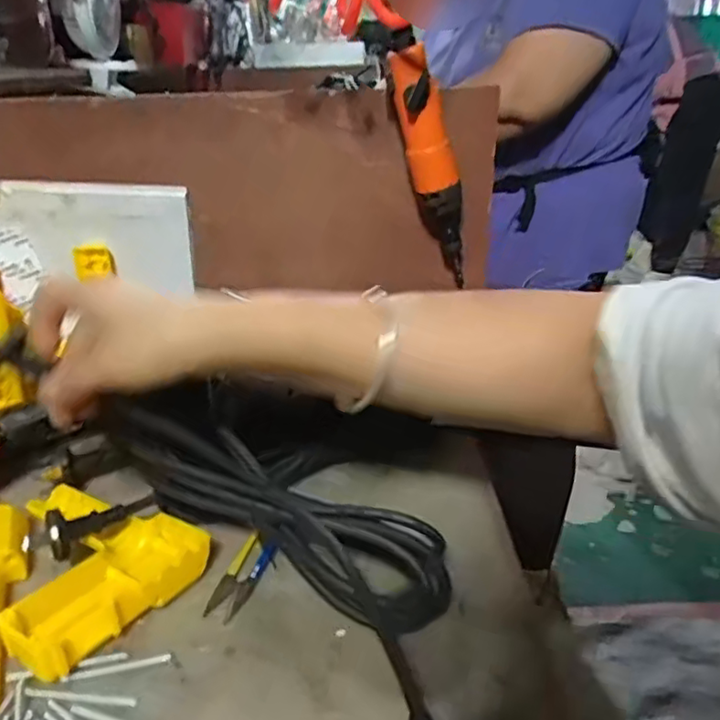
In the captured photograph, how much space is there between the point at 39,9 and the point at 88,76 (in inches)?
6.14

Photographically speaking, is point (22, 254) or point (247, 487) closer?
point (247, 487)

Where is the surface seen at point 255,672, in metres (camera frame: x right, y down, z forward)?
(-0.058, 0.174, 0.354)

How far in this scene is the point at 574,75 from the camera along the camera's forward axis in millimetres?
1060

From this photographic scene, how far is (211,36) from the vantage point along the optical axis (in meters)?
1.507

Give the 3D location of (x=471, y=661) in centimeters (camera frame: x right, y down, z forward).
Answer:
(6.2, 16.9, 35.7)

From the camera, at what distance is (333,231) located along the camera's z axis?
0.609 metres

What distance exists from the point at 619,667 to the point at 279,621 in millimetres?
1170

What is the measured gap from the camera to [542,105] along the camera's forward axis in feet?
3.957

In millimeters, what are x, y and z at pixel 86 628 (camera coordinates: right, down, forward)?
(-161, 158, 374)

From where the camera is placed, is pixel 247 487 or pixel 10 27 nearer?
pixel 247 487

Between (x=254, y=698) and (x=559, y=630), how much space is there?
1172 mm

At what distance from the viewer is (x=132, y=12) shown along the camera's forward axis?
1.295 meters

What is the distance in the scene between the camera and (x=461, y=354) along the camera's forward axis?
0.362 meters

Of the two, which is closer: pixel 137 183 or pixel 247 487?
pixel 247 487

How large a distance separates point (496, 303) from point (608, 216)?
36.85 inches

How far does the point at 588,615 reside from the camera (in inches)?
53.86

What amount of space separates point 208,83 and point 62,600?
4.775 feet

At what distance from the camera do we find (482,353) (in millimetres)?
360

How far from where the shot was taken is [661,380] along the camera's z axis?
29.8 cm

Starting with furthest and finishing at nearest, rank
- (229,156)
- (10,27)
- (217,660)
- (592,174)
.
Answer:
1. (592,174)
2. (10,27)
3. (229,156)
4. (217,660)

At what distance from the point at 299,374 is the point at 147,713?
19.6 centimetres

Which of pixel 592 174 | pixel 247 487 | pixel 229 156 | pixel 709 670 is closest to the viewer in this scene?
pixel 247 487
